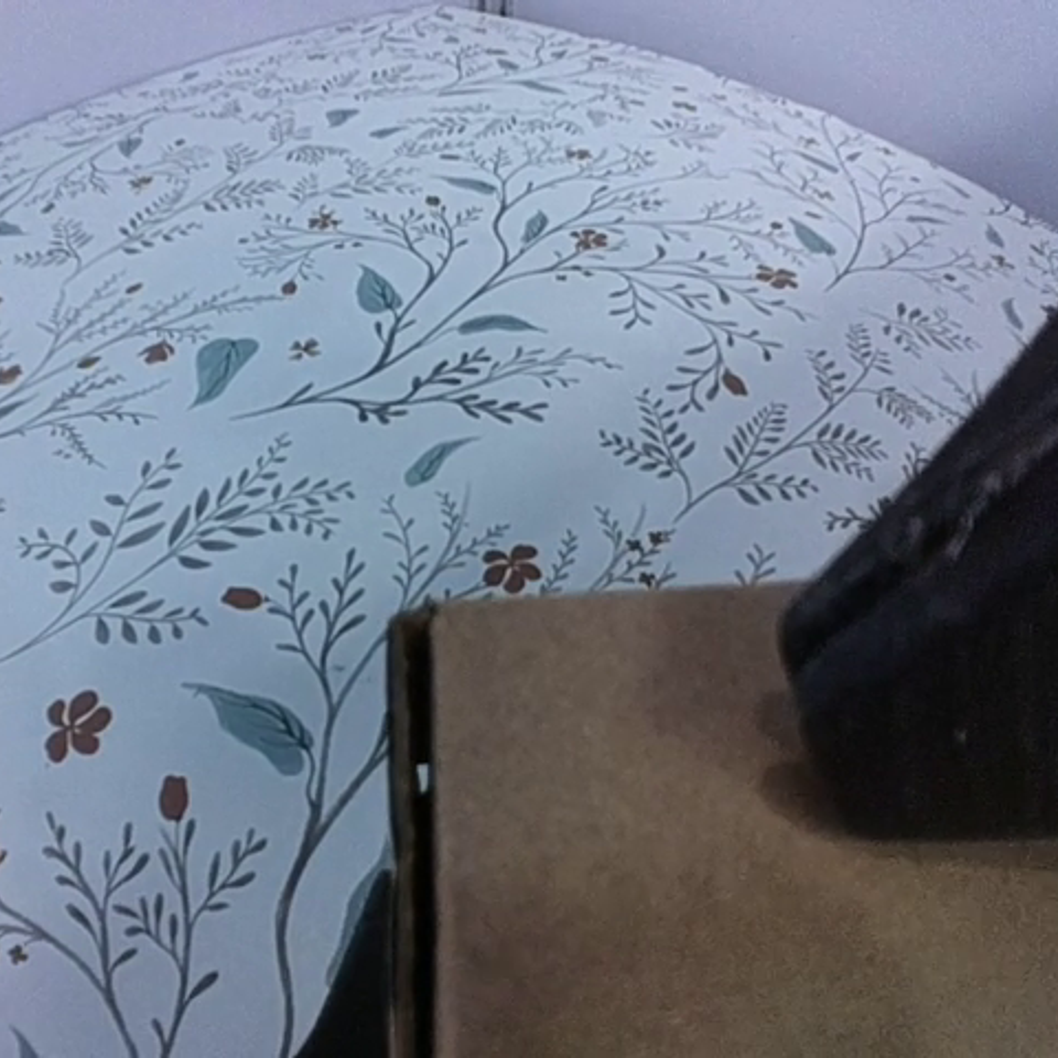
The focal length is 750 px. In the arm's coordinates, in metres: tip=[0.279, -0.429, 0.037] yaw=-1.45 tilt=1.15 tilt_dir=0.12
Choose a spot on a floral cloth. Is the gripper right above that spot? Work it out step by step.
Floral cloth: pixel (309, 336)
Going straight down, the gripper lands at: (434, 907)
Error right in the image ≈ -0.040 m
Error up in the image ≈ 0.177 m
Image right, in the arm's axes = (cos(yaw), sin(yaw)) = (cos(-1.45), sin(-1.45)) = (0.121, -0.993)
Image up, in the arm's axes = (-sin(yaw), cos(yaw)) = (0.993, 0.121)
Move = error right * image right + error up * image up = -0.040 * (0.121, -0.993) + 0.177 * (0.993, 0.121) = (0.171, 0.061) m
Goal = tip + move = (0.279, -0.429) + (0.171, 0.061) = (0.450, -0.368) m
Length of the move = sqrt(0.171^2 + 0.061^2) = 0.182 m
Lined up (within 0.02 m)? 0.182 >= 0.02, so no
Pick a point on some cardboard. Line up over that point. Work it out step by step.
Cardboard: pixel (631, 880)
Going straight down, the gripper lands at: (434, 907)
Error right in the image ≈ 0.013 m
Error up in the image ≈ -0.009 m (measured parallel to the ground, though from here the point appears above the landing spot)
Image right, in the arm's axes = (cos(yaw), sin(yaw)) = (cos(-1.45), sin(-1.45)) = (0.121, -0.993)
Image up, in the arm's axes = (-sin(yaw), cos(yaw)) = (0.993, 0.121)
Move = error right * image right + error up * image up = 0.013 * (0.121, -0.993) + (-0.009) * (0.993, 0.121) = (-0.007, -0.014) m
Goal = tip + move = (0.279, -0.429) + (-0.007, -0.014) = (0.272, -0.443) m
Length of the move = sqrt((-0.007)^2 + (-0.014)^2) = 0.016 m
Lined up before moving (within 0.02 m)? 0.016 < 0.02, so yes
